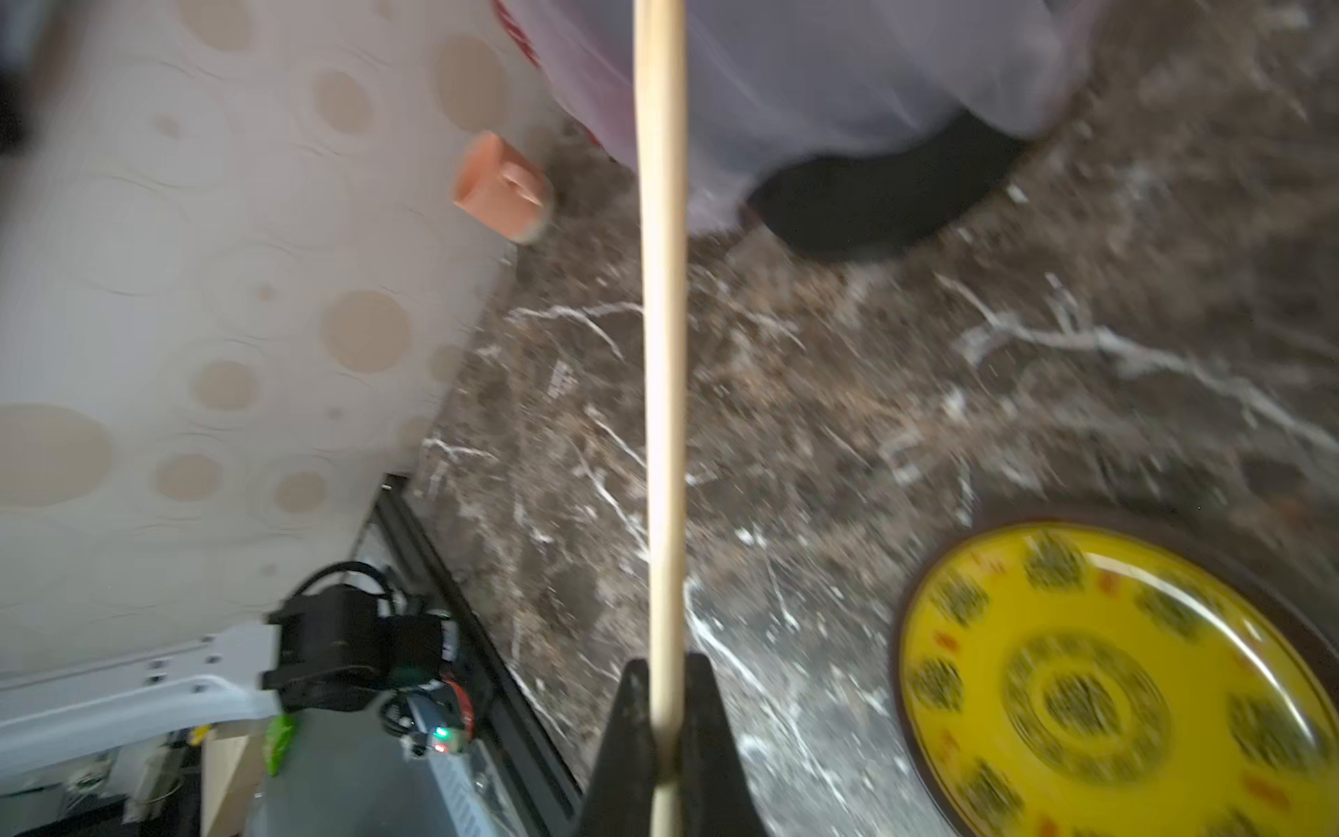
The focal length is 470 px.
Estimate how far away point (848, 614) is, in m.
0.270
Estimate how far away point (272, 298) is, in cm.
55.4
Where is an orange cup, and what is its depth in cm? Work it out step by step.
Location: (504, 193)
Edge pixels: (462, 161), (549, 218)
Apparent span = √((549 − 462)² + (218 − 161)²) = 104 px
Actual span ≈ 12.3 cm
Depth = focal length × actual span / apparent span = 470 × 12.3 / 104 = 55.6 cm
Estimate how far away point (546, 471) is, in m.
0.471
